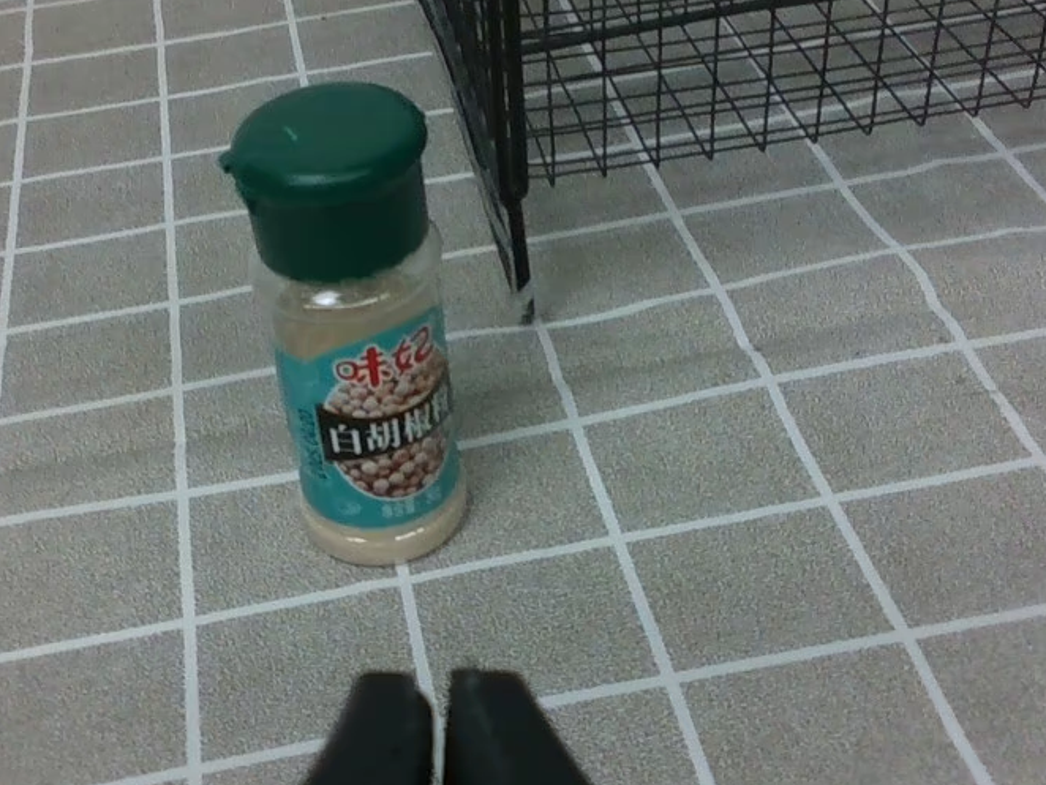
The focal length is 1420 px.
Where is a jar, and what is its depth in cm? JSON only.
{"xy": [319, 160], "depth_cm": 25.3}
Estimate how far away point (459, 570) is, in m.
0.313
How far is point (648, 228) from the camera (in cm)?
39.9
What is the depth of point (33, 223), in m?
0.434
